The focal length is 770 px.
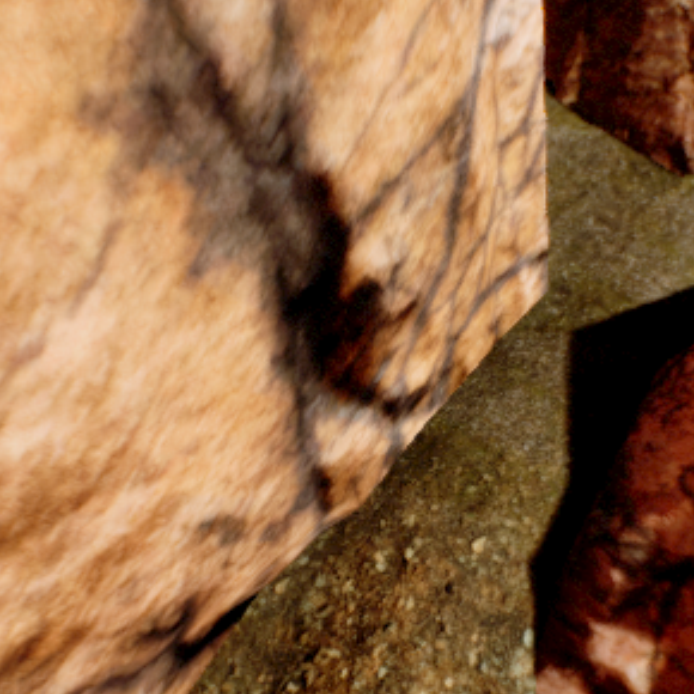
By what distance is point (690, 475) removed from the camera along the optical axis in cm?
768

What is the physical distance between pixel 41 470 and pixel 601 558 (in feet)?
18.6

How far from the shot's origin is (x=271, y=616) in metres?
8.50

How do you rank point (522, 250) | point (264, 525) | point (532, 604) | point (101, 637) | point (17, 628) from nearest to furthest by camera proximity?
point (17, 628), point (101, 637), point (264, 525), point (532, 604), point (522, 250)

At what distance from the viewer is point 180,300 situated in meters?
4.81

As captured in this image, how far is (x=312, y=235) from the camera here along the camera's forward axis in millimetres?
5712

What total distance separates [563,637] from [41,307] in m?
6.04

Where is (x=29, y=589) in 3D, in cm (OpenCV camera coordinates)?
(-197, 156, 486)

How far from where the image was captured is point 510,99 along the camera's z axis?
804cm

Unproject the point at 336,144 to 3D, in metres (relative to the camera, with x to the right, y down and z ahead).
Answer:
(-0.04, -1.33, 5.45)

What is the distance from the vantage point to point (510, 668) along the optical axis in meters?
7.44

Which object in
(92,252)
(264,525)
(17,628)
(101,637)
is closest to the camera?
(92,252)

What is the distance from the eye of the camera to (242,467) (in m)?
6.42

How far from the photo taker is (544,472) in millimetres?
8902

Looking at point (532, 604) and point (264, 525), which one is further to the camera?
point (532, 604)

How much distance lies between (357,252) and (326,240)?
54cm

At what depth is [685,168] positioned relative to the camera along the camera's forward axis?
1181 cm

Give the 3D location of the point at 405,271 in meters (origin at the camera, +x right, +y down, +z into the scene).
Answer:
(0.58, -0.66, 7.31)

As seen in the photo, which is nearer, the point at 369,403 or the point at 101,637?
the point at 101,637

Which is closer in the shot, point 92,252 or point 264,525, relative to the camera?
point 92,252

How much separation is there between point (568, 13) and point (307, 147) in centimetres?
1040

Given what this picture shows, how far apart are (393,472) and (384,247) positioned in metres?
3.66

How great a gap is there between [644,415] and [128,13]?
7.36 m
